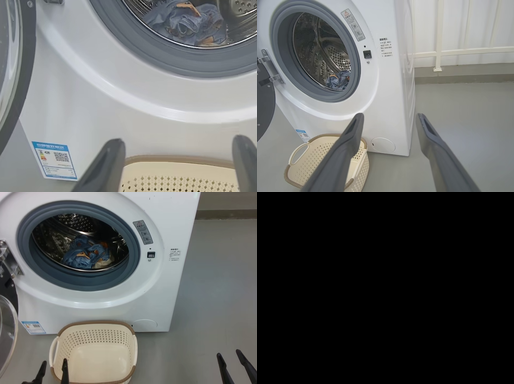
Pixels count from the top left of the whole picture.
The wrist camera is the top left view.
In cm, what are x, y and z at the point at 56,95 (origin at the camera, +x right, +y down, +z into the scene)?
(-10.1, -0.1, 41.9)

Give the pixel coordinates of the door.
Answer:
(19, 69)

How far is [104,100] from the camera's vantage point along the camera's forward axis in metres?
0.407

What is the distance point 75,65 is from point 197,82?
0.169m

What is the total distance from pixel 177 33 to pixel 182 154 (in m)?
0.201

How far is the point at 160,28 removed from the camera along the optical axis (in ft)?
1.423

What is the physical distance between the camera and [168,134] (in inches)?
16.72

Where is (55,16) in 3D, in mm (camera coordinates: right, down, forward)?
(-88, -99, 359)

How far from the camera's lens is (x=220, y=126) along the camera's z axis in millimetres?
396

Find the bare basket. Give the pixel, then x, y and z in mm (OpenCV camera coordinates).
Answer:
(174, 160), at (78, 109, 444)

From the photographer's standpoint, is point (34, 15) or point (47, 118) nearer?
point (34, 15)

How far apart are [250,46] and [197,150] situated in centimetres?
19.0

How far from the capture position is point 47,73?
0.398 meters

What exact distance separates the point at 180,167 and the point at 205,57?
0.635 ft

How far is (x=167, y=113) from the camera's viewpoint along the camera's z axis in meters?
0.408

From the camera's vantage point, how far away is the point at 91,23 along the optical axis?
35.7 cm

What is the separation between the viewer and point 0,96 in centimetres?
23.3
